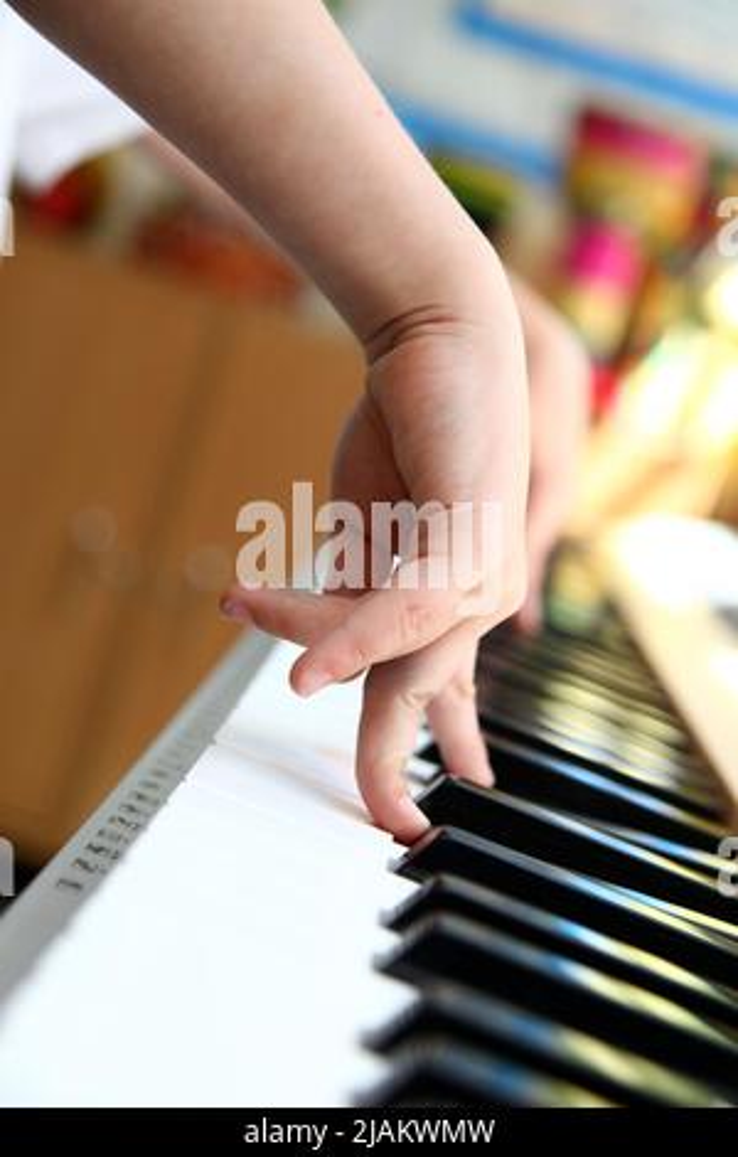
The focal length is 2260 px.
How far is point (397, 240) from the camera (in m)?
0.529
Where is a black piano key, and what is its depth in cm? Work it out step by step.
Location: (539, 1047)
Edge pixels: (407, 1010), (722, 1101)
Span in the image = sqrt((722 - 407)**2 + (1101 - 1010)**2) = 328 px
Physical span ~ 6.5 cm
Distance = focal length * physical span / span in the image = 2260 * 6.5 / 328 = 44.8 cm
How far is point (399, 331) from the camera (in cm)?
54.0
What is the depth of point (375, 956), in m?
0.465
